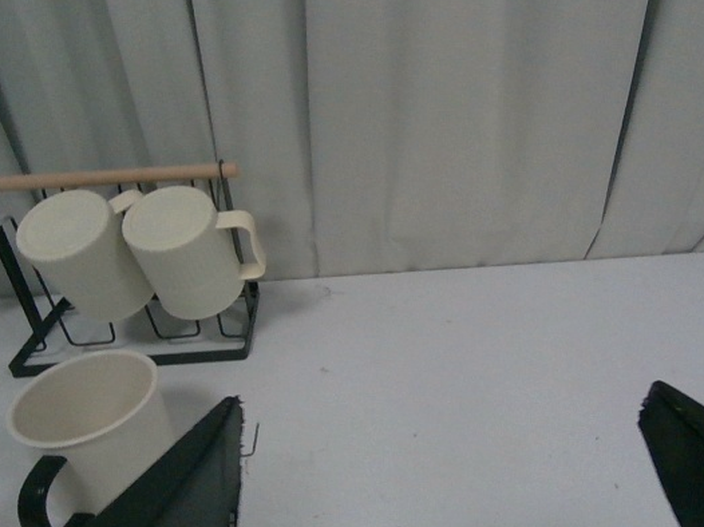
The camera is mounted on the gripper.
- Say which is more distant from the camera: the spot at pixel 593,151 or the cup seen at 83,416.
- the spot at pixel 593,151
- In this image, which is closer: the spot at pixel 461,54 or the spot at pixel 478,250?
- the spot at pixel 461,54
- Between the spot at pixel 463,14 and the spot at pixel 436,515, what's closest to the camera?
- the spot at pixel 436,515
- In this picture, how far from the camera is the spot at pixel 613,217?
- approx. 61.4cm
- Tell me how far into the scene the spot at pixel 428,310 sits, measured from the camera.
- approx. 58.5cm
